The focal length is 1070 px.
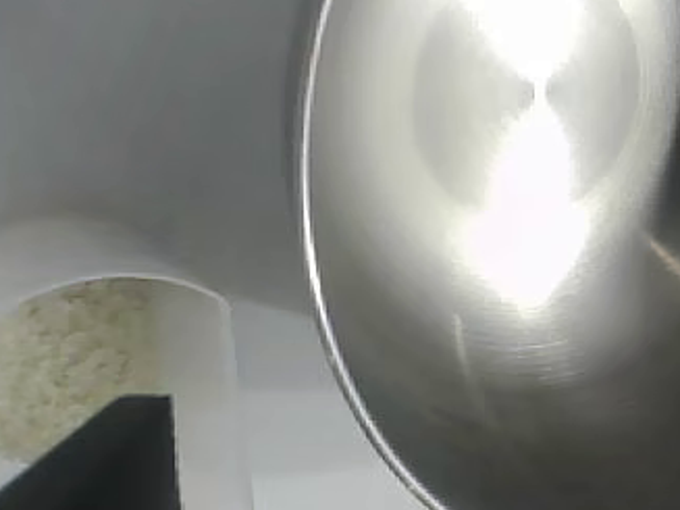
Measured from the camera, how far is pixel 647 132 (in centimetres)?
32.8

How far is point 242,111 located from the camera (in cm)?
29.9

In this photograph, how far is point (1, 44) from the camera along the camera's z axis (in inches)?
10.71

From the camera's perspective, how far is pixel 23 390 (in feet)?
0.908

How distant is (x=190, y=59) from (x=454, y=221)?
0.088m

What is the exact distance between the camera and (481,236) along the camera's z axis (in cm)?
32.0

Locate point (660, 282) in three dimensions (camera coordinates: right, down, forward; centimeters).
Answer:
(10.1, 0.9, 33.0)

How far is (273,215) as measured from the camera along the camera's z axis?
1.017 ft

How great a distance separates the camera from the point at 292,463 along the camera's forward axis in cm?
33.3

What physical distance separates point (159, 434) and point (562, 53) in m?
0.225

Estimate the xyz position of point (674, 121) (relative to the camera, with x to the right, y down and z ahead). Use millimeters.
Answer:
(105, -42, 327)

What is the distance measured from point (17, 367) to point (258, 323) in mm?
69

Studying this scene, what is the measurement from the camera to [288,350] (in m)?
0.323

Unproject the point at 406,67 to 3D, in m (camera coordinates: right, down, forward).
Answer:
(0.018, -0.052, 0.298)

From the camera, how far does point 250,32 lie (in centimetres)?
29.5

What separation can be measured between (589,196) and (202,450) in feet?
0.451

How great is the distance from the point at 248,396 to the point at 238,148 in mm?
74

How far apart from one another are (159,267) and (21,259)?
3.2 centimetres
